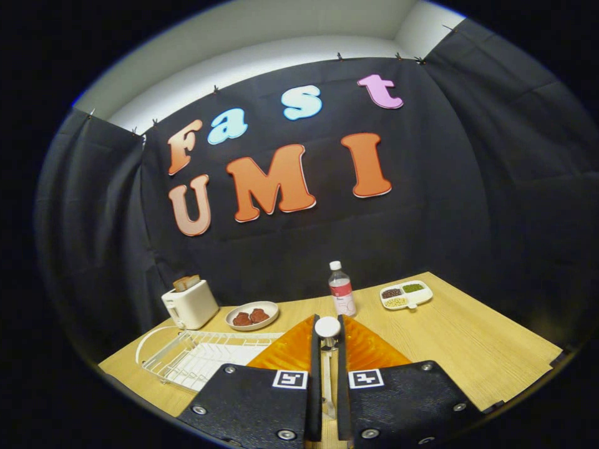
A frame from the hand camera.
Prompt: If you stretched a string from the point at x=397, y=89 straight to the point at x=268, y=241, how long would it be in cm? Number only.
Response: 107.4

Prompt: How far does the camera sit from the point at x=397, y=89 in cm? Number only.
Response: 72.5

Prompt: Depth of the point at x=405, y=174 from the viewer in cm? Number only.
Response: 74.5

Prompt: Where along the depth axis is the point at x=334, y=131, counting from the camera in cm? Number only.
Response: 79.8

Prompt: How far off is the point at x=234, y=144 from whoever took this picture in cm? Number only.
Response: 89.0

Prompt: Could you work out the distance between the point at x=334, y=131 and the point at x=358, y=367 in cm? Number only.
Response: 91.5

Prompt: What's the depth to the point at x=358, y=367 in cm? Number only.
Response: 7.1

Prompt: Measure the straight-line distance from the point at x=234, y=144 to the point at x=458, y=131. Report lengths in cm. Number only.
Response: 109.5

